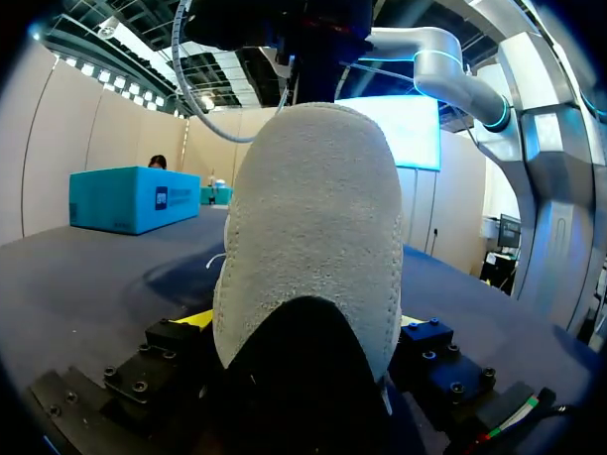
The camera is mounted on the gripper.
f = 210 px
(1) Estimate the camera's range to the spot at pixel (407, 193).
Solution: In camera coordinates, the spot at pixel (407, 193) has a depth of 202.8 cm.
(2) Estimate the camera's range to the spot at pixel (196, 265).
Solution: In camera coordinates, the spot at pixel (196, 265) has a depth of 24.7 cm.
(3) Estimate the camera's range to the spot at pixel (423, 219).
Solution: In camera coordinates, the spot at pixel (423, 219) has a depth of 215.0 cm.
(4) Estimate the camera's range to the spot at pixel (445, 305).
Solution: In camera coordinates, the spot at pixel (445, 305) has a depth of 18.9 cm.
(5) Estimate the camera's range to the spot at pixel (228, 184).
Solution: In camera coordinates, the spot at pixel (228, 184) has a depth of 235.6 cm.
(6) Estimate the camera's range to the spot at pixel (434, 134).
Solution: In camera coordinates, the spot at pixel (434, 134) has a depth of 126.9 cm.
